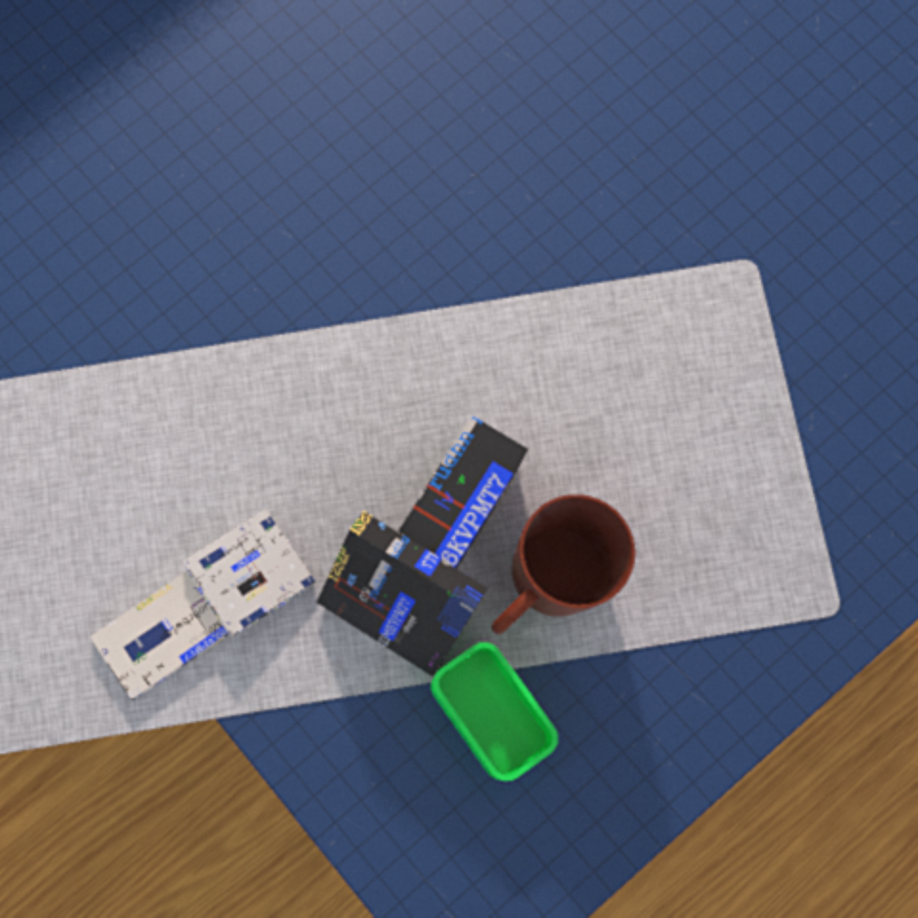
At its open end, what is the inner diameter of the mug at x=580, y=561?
7.0 cm
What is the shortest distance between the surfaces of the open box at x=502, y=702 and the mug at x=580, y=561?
0.8 cm
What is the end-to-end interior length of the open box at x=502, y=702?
8.0 cm
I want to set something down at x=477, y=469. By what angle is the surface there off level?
0°
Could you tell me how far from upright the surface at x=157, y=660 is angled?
90°
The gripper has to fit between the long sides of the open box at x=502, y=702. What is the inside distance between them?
4.5 cm
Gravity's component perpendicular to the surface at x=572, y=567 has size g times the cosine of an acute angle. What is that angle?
0°
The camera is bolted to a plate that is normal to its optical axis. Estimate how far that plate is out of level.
13°
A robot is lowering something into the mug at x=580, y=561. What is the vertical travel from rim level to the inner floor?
9.6 cm
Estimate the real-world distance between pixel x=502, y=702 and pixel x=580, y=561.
11.6 cm
